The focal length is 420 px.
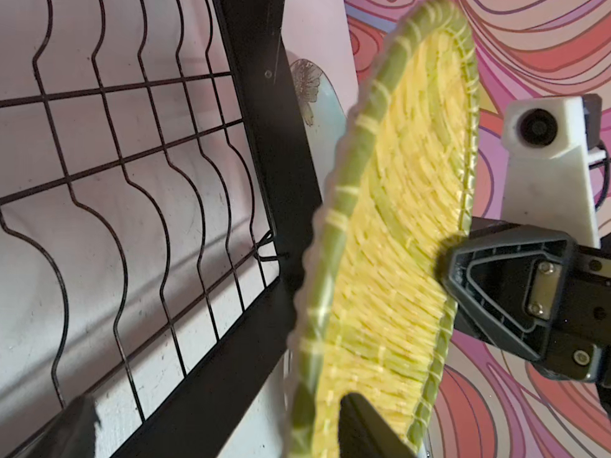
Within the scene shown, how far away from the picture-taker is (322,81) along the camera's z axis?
0.503 metres

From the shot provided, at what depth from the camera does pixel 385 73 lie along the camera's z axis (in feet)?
0.335

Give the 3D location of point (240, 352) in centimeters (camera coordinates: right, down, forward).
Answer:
(-4.3, 7.0, 26.4)

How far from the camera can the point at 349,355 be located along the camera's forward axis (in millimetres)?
148

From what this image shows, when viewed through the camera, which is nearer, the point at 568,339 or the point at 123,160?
the point at 123,160

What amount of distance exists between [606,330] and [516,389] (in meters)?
0.538

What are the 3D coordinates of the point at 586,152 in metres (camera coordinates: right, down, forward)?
(0.150, -0.042, 0.264)

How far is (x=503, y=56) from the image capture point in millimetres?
676

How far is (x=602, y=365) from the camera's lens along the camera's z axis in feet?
0.836

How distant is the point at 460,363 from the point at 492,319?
56.4 centimetres

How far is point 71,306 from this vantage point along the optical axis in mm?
191

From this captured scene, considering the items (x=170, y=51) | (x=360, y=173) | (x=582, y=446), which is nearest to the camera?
(x=360, y=173)

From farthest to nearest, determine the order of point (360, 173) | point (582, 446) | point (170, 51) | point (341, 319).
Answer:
point (582, 446), point (170, 51), point (341, 319), point (360, 173)

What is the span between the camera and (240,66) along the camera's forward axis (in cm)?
30.9

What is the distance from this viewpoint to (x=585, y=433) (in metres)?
0.709

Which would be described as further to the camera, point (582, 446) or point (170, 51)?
point (582, 446)

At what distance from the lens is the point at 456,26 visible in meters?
0.145

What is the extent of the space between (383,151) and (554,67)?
0.635 meters

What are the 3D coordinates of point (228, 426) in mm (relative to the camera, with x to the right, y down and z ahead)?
(-38, 86, 203)

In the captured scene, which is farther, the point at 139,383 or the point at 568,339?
the point at 568,339

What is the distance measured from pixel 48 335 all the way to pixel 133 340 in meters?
0.053

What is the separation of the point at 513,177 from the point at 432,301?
111 millimetres

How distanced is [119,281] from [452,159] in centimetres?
17.5
